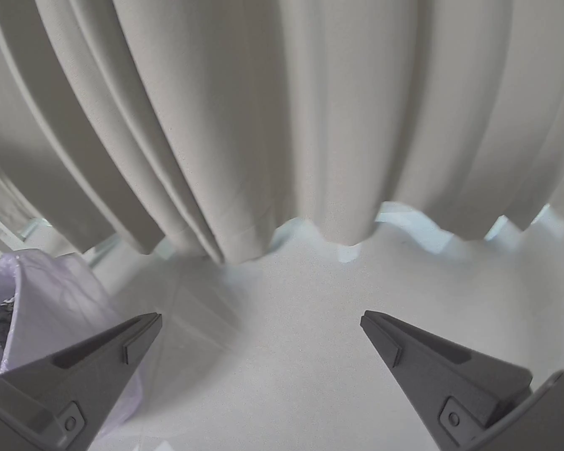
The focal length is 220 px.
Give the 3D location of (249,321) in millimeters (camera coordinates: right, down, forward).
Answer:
(-52, 160, 345)

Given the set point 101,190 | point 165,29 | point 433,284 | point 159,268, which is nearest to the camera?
point 165,29

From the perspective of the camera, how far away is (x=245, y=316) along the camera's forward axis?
350 millimetres

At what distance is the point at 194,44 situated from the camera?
0.13 meters

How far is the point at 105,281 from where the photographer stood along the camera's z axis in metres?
0.40

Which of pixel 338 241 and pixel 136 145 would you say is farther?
pixel 338 241

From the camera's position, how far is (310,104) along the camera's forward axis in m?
0.24

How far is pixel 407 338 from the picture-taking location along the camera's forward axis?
6.9cm

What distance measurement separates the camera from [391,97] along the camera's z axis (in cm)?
19.8

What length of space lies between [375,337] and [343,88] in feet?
0.71

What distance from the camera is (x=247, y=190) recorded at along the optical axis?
0.27 metres

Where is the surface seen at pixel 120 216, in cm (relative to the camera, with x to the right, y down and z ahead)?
(-27.6, -1.1, 31.2)

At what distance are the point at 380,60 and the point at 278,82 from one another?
0.12m

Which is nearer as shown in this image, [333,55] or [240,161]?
[333,55]

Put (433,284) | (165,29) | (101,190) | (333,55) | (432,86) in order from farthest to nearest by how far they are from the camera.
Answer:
(433,284) → (101,190) → (432,86) → (333,55) → (165,29)

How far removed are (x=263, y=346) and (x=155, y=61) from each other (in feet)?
1.25

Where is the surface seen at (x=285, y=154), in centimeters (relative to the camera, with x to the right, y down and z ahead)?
(0.6, -10.4, 30.7)

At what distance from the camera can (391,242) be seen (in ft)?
1.34

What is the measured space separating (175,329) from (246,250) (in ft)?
0.64

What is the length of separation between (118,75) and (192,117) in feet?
0.26

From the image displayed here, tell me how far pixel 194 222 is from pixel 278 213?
0.14 meters

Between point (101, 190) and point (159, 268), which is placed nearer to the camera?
point (101, 190)

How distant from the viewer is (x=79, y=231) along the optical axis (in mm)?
377
